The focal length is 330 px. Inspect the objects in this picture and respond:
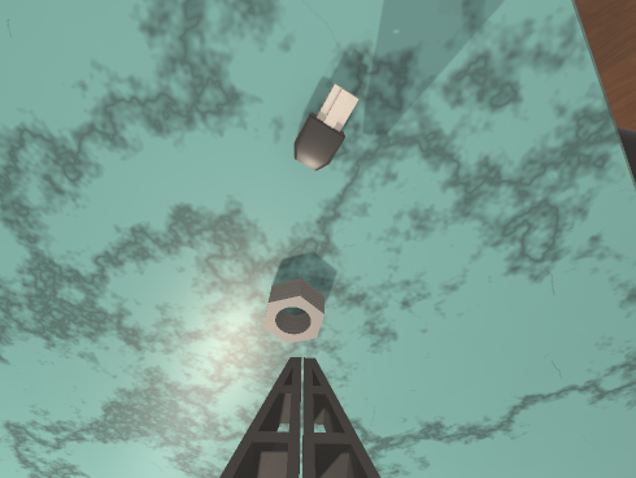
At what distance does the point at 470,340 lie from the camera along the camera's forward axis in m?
0.214

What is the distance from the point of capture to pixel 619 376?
0.749 feet

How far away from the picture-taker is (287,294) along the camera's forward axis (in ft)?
0.595

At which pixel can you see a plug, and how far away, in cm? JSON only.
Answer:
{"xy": [325, 129], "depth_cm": 14.1}

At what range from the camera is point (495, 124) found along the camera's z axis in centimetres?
15.3

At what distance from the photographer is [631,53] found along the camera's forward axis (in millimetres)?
876

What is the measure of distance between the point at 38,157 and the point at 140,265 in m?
0.073

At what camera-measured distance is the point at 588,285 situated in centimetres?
19.4

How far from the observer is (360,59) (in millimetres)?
141

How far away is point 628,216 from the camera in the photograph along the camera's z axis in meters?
0.174

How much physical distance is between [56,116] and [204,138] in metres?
0.069

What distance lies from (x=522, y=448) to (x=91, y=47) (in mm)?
384

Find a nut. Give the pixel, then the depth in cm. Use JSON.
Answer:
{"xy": [295, 322], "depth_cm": 19.8}

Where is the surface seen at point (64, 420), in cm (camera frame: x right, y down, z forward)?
(-21.3, 15.1, 25.9)

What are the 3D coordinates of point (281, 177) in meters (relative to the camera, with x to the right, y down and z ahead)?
(-0.019, -0.030, 0.164)

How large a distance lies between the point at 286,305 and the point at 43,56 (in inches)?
6.25
